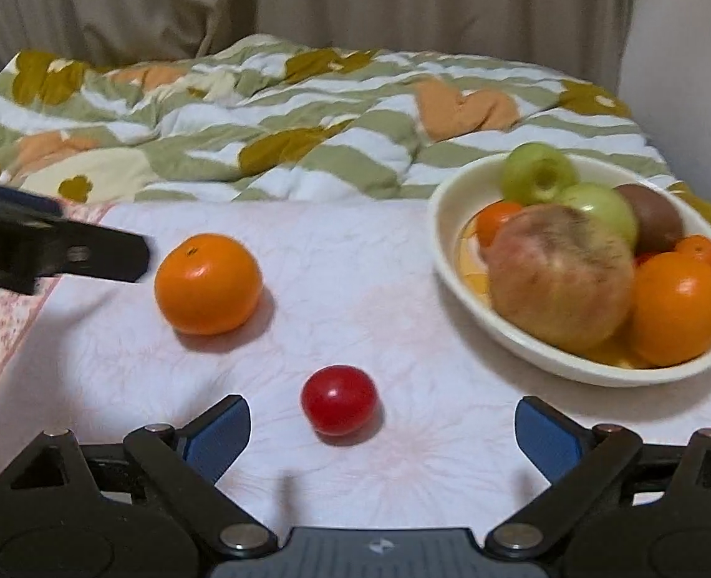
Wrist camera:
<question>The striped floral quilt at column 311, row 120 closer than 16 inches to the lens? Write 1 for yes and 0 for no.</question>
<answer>0</answer>
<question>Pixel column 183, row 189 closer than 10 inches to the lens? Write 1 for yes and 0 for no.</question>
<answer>0</answer>
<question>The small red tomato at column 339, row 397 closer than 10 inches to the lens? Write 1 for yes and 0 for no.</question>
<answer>1</answer>
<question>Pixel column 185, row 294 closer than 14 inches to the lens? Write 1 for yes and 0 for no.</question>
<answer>1</answer>
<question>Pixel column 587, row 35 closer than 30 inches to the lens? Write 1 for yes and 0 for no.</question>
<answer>0</answer>
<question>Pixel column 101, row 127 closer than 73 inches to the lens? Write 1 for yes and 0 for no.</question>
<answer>1</answer>
